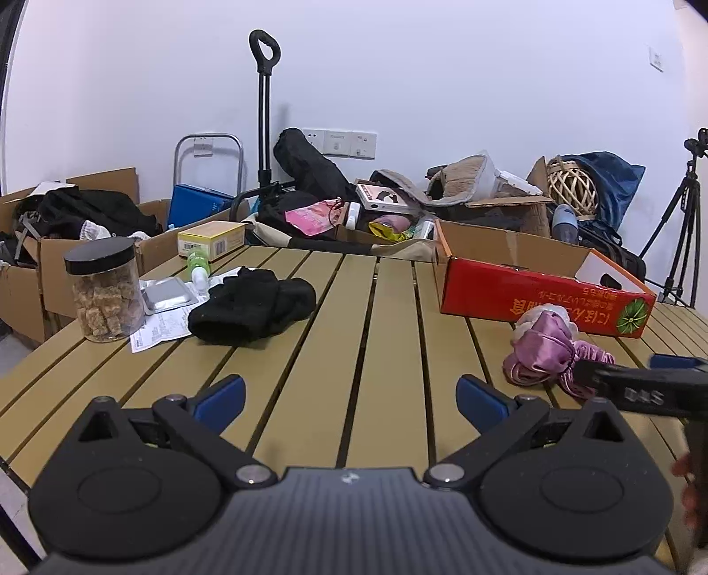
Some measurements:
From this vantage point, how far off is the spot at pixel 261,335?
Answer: Around 0.318 m.
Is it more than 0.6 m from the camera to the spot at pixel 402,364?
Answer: nope
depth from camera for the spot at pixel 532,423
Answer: Close to 0.074 m.
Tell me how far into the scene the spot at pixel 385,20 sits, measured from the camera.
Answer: Looks like 0.836 m.
